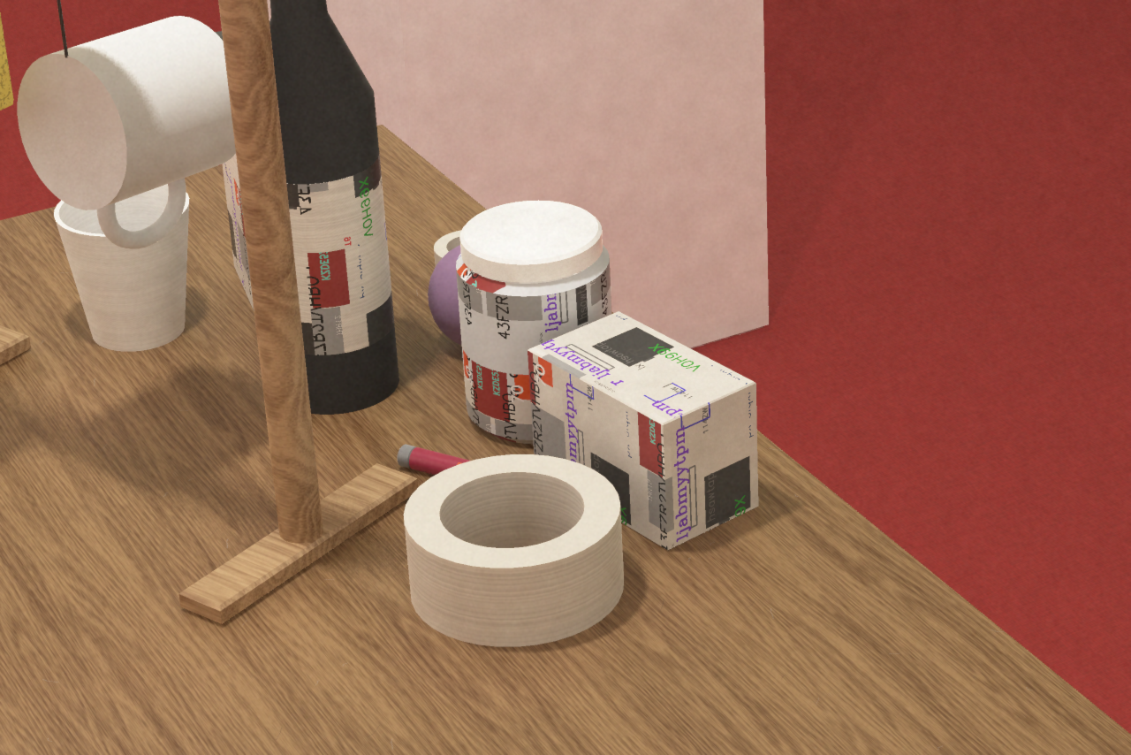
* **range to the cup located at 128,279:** 5.7 feet
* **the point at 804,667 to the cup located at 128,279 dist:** 1.7 feet
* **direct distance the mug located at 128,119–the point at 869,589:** 1.5 feet
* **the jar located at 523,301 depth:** 5.2 feet
